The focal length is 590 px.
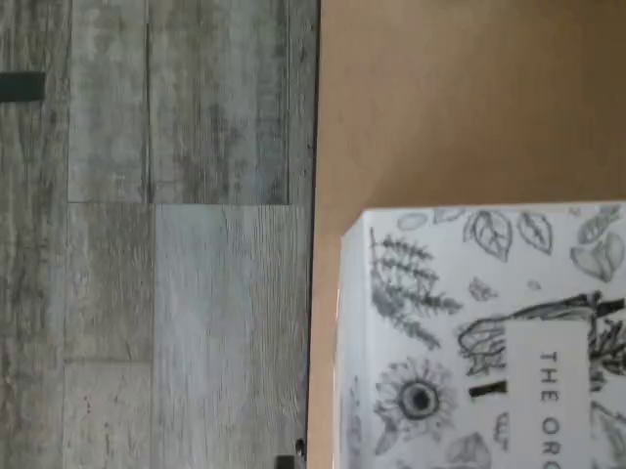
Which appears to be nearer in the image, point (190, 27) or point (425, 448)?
point (425, 448)

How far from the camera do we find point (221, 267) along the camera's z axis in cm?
36.5

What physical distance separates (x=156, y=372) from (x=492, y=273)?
0.970 feet

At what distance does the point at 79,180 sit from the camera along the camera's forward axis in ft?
1.195

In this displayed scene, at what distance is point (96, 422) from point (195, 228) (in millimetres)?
132

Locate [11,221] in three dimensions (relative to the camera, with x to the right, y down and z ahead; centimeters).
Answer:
(-19.0, -1.5, 36.4)

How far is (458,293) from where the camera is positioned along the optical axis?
108mm

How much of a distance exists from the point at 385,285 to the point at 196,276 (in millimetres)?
270

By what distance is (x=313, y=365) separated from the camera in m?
0.293

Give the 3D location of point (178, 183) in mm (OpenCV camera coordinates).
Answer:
(-88, -38, 365)

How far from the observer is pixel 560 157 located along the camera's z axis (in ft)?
0.961

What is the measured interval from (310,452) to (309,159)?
172 millimetres

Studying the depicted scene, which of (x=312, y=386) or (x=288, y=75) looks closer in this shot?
(x=312, y=386)

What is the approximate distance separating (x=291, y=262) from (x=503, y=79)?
160 millimetres

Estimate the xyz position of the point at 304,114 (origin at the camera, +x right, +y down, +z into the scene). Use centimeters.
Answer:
(-1.0, -8.1, 36.7)

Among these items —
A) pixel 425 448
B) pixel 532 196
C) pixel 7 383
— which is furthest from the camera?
pixel 7 383

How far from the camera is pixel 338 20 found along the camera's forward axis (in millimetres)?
295

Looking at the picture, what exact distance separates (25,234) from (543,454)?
1.123ft

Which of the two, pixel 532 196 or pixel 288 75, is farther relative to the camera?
pixel 288 75

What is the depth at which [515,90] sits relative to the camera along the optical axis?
0.962 ft

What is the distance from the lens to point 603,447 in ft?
0.341

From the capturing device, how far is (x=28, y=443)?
0.360 meters

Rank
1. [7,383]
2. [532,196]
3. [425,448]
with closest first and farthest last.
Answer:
[425,448]
[532,196]
[7,383]
